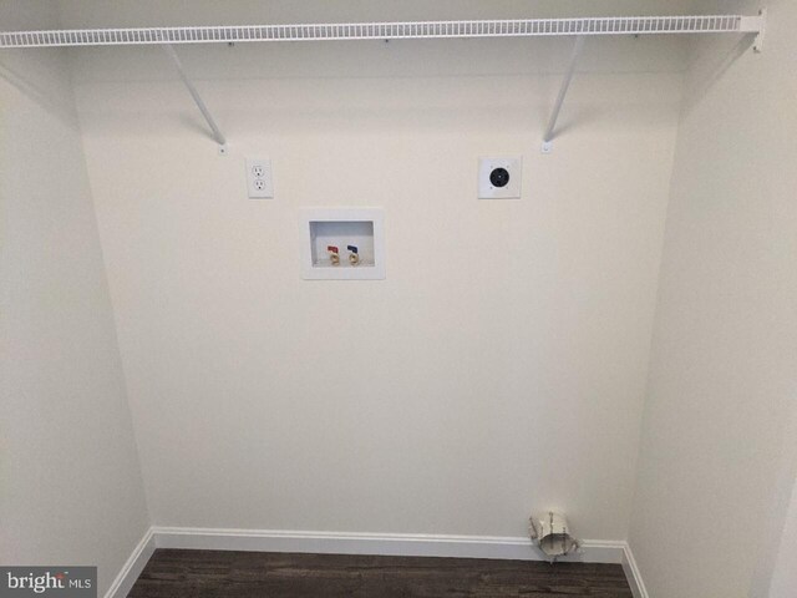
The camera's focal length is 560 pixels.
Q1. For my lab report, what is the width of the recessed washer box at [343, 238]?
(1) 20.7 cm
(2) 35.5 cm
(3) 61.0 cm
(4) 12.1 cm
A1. 1

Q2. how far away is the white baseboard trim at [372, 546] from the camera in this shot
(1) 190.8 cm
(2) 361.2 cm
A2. 1

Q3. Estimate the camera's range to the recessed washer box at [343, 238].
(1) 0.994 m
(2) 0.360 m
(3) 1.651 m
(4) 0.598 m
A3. 3

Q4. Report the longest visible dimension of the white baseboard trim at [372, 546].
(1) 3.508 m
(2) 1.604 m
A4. 2

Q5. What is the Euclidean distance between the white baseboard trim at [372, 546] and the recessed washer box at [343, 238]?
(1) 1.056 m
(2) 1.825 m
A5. 1

